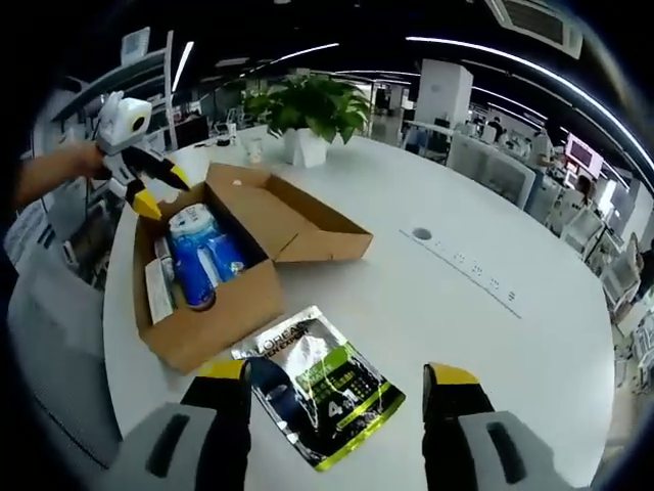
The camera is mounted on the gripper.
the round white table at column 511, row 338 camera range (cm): 23.2
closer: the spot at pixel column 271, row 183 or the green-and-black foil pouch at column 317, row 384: green-and-black foil pouch at column 317, row 384
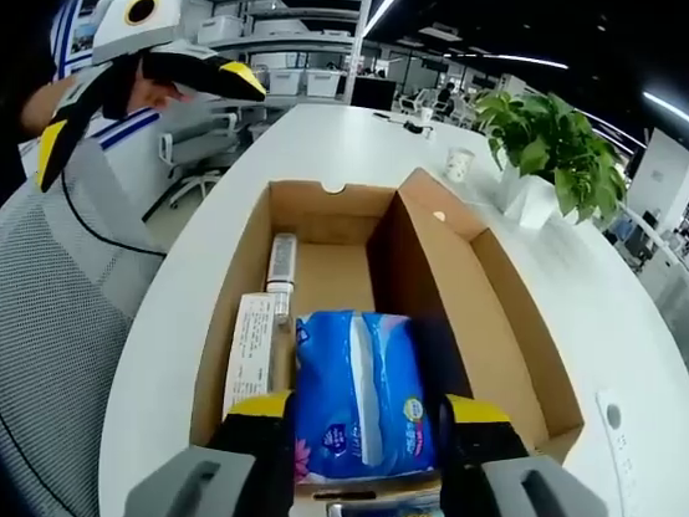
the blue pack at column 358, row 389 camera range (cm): 14.8
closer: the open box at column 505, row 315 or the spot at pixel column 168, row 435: spot at pixel column 168, row 435
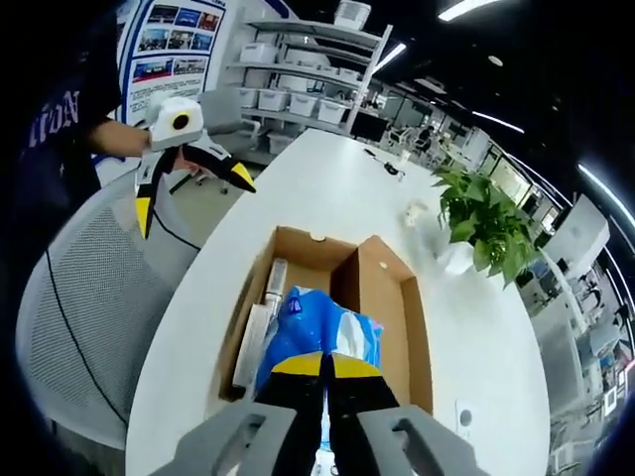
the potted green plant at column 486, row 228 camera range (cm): 42.0
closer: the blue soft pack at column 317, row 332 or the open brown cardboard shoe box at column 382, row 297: blue soft pack
